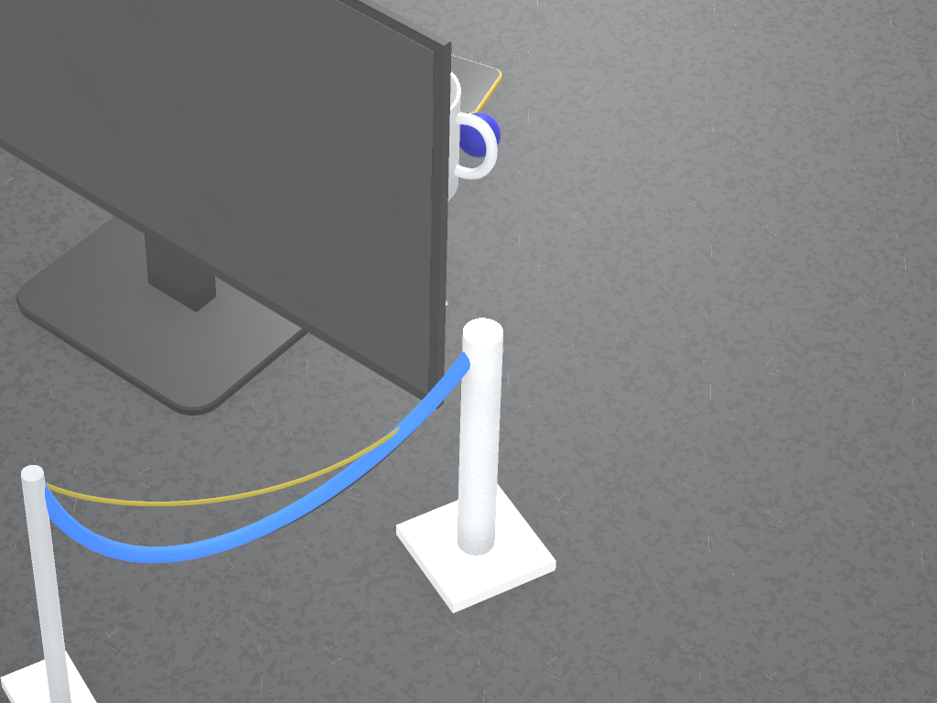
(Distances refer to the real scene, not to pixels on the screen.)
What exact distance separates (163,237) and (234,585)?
0.318 metres

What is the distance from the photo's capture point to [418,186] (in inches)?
84.82

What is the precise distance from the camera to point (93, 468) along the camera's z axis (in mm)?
2361

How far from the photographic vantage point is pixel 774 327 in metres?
2.491

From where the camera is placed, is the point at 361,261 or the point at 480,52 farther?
the point at 480,52

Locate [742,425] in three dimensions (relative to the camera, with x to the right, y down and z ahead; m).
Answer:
(0.225, 0.060, 2.410)

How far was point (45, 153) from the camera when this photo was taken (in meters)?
2.468

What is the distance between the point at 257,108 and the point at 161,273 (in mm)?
288

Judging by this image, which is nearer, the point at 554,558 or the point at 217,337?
the point at 554,558

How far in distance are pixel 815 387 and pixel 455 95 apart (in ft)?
1.339

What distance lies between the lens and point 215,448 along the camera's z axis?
2.380 metres

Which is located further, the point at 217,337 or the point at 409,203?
the point at 217,337

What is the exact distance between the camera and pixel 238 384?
2.419 meters

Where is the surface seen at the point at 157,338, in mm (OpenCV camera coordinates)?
(-259, -11, 2452)

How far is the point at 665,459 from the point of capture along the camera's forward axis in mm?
2381

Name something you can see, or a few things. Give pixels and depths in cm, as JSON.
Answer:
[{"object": "monitor", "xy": [236, 184], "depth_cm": 230.8}]

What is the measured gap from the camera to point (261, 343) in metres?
2.450

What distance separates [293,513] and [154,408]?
0.299 metres
